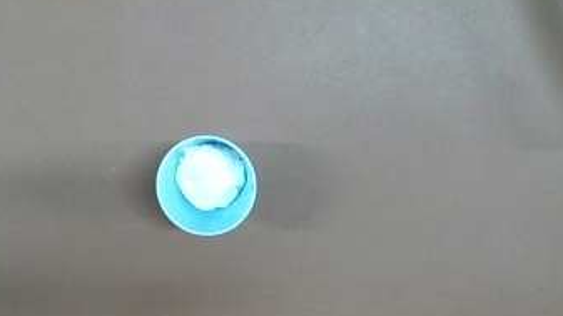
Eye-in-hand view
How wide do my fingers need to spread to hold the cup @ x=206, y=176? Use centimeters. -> 8.3cm
